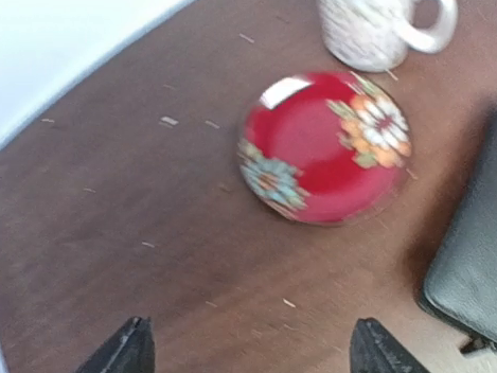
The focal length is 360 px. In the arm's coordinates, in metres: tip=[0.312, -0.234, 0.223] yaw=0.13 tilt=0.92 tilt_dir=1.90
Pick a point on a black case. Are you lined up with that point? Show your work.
Black case: pixel (487, 267)
Going straight down, the gripper lands at: (316, 325)
Offset right in the image ~ 0.143 m
Offset up in the image ~ 0.030 m
Image right, in the arm's axes = (cos(yaw), sin(yaw)) = (cos(0.13), sin(0.13)) = (0.992, 0.130)
Image up, in the arm's axes = (-sin(yaw), cos(yaw)) = (-0.130, 0.992)
Move = offset right * image right + offset up * image up = 0.143 * (0.992, 0.130) + 0.030 * (-0.130, 0.992) = (0.138, 0.048) m
Target = tip + move = (0.312, -0.234) + (0.138, 0.048) = (0.450, -0.186) m
Distance to move = sqrt(0.138**2 + 0.048**2) = 0.146 m
Lined up (within 0.02 m)? 0.146 >= 0.02, so no
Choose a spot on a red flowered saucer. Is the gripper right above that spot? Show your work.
Red flowered saucer: pixel (325, 143)
Going straight down, the gripper lands at: (316, 325)
Offset right in the image ~ 0.019 m
Offset up in the image ~ 0.167 m
Image right, in the arm's axes = (cos(yaw), sin(yaw)) = (cos(0.13), sin(0.13)) = (0.992, 0.130)
Image up, in the arm's axes = (-sin(yaw), cos(yaw)) = (-0.130, 0.992)
Move = offset right * image right + offset up * image up = 0.019 * (0.992, 0.130) + 0.167 * (-0.130, 0.992) = (-0.003, 0.168) m
Target = tip + move = (0.312, -0.234) + (-0.003, 0.168) = (0.309, -0.066) m
Distance to move = sqrt((-0.003)**2 + 0.168**2) = 0.168 m
Lined up (within 0.02 m)? 0.168 >= 0.02, so no
